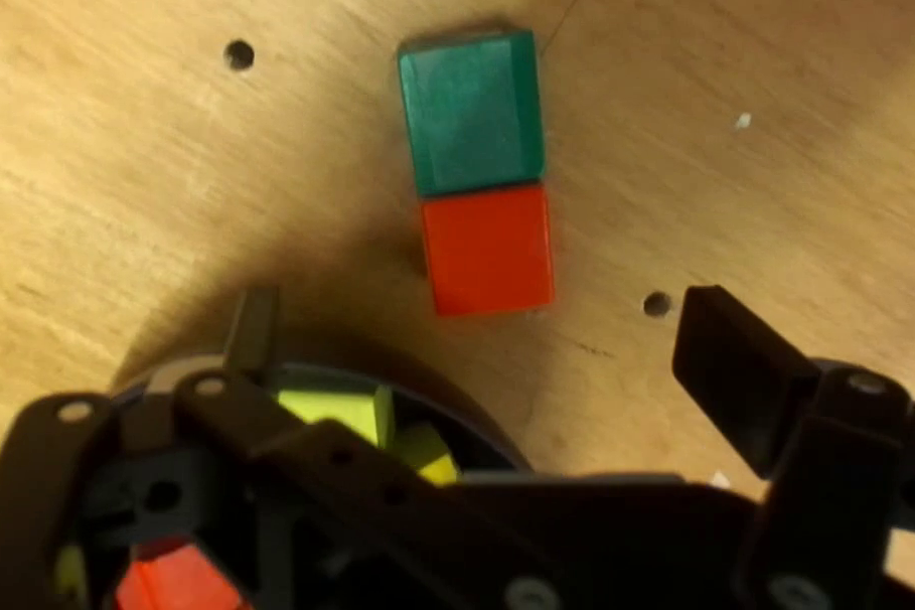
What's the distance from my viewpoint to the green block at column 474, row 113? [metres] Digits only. 0.203
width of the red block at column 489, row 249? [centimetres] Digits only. 3.6
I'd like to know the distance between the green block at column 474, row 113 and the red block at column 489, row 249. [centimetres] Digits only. 4.0
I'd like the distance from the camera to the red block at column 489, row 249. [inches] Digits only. 8.5
